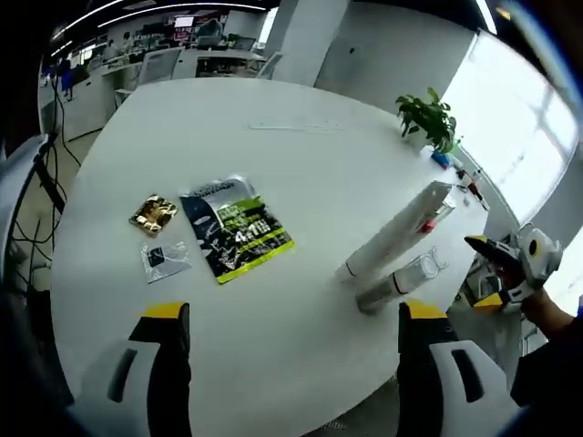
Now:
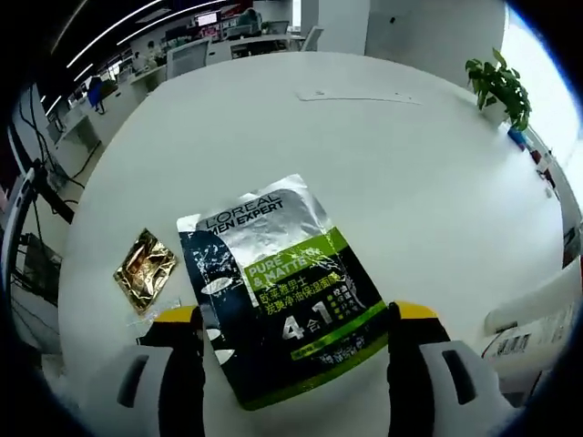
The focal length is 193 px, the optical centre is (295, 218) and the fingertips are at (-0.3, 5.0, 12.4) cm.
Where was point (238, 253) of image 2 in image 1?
[213, 206]
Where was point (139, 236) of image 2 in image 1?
[149, 197]
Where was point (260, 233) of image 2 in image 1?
[223, 197]
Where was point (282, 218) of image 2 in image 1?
[234, 191]
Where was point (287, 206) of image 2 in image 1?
[236, 186]
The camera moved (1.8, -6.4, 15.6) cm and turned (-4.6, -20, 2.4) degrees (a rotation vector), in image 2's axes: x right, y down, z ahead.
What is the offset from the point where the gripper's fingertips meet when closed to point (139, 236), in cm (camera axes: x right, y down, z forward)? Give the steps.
In image 1: (149, 197)
Lens distortion: noticeable, but triangulation still works here
Without the rotation = (149, 197) rotated by (4.6, 20, -2.4) degrees = (234, 190)
Shift in x = 234 - 139 = 95 px
Pixels from centre = 234 - 295 = -61 px
Depth = (focal length * move right - pixels from centre * move ahead) / shift = (193 * 1.8 - (-61) * 15.6) / 95 = (347.4 - (-951.6)) / 95 = 1299 / 95 = 13.7 cm
Right of the camera ~ -14.6 cm
Down from the camera ~ 1.7 cm
From the fingertips = (right, down, depth) - fingertips = (-14.6, 1.7, 13.7) - (-0.3, 5.0, 12.4) = (-14.3, -3.3, 1.3) cm
Would the fingertips close on that exact spot? no
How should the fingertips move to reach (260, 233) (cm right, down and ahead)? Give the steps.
In image 1: (223, 197)
Lens distortion: small
Without the rotation = (223, 197) rotated by (4.6, 20, -2.4) degrees = (292, 184)
Shift in y = 184 - 233 = -49 px
Pixels from centre = 184 - 218 = -34 px
Depth = (focal length * move down - pixels from centre * move ahead) / shift = (193 * (-6.4) - (-34) * 15.6) / (-49) = (-1235.2 - (-530.4)) / (-49) = -704.8 / (-49) = 14.4 cm
Right of the camera = (x - centre x) * depth / focal length = (260 - 295) * 14.4 / 193 = -2.6 cm
Down from the camera = (y - centre y) * depth / focal length = (233 - 218) * 14.4 / 193 = 1.1 cm
From the fingertips = (right, down, depth) - fingertips = (-2.6, 1.1, 14.4) - (-0.3, 5.0, 12.4) = (-2.3, -3.9, 2.0) cm
Would the fingertips close on that exact spot? no
